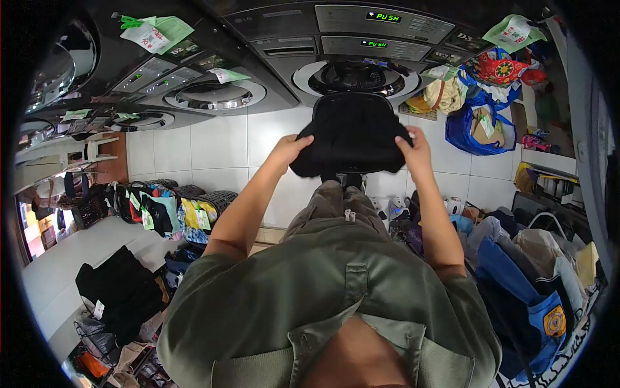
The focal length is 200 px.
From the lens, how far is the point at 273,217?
1489 mm

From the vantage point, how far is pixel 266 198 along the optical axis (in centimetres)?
38.9

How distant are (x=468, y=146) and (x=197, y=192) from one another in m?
1.985

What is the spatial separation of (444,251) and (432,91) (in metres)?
0.842

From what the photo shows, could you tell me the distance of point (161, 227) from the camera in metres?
1.035

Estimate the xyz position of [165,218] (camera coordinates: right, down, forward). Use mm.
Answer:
(-1003, 118, 1026)

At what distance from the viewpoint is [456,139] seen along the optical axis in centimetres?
110.0

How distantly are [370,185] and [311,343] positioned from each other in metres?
1.283

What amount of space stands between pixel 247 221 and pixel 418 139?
37.5cm

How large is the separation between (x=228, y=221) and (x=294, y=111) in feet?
3.512

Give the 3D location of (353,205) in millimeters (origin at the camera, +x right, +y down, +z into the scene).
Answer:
(187, 29, 1033)

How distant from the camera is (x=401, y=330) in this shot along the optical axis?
14.9cm

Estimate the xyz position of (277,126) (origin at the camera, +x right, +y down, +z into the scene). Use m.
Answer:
(-0.274, -0.496, 1.260)

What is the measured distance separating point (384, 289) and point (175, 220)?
4.489 feet

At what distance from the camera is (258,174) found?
370 mm

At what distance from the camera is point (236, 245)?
1.142ft

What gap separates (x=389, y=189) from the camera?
1361 mm

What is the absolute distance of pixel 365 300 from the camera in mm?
205
